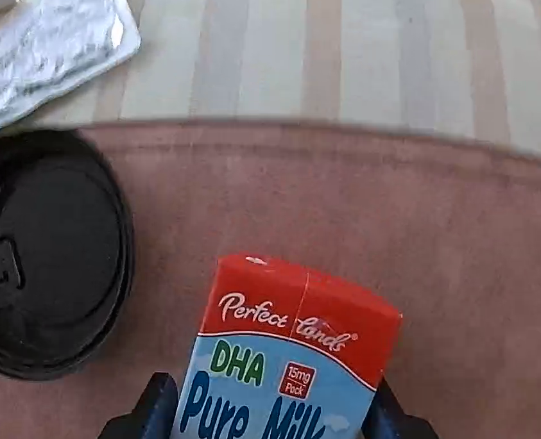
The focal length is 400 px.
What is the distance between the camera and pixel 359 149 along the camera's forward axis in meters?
0.140

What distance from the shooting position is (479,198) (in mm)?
135

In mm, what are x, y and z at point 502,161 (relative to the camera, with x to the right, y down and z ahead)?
(90, -26, 136)

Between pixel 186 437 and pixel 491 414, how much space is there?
11.7 cm

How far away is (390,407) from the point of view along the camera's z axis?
0.305 feet

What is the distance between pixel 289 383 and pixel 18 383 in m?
0.133

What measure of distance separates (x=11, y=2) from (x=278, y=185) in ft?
0.578

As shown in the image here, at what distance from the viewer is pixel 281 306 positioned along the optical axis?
3.80 inches

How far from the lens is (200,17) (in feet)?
0.497

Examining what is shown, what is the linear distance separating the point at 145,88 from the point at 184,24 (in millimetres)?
33

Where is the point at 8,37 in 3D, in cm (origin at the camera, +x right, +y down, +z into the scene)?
(-13.6, -10.3, 16.1)

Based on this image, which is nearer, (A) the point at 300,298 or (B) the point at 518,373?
(A) the point at 300,298

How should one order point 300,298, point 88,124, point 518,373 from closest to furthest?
point 300,298, point 518,373, point 88,124

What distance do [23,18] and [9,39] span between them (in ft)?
0.045

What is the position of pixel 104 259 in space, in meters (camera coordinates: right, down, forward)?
(-0.062, 0.013, 0.138)

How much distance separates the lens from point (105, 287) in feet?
0.442

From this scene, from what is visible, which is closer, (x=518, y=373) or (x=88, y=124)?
(x=518, y=373)

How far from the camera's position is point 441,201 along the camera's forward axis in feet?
0.445

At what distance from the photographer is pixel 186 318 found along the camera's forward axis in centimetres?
13.8

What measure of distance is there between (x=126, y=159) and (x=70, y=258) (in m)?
0.044

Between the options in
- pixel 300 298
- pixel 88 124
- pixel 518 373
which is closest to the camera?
pixel 300 298

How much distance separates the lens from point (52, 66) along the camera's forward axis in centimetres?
15.3
